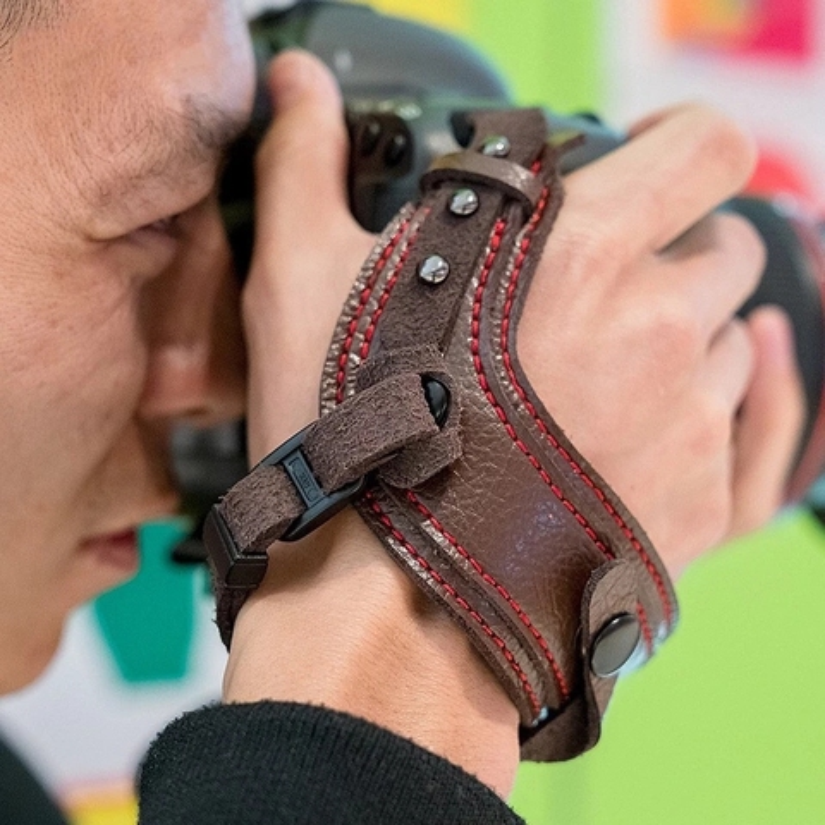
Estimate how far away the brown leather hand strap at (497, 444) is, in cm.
52.9
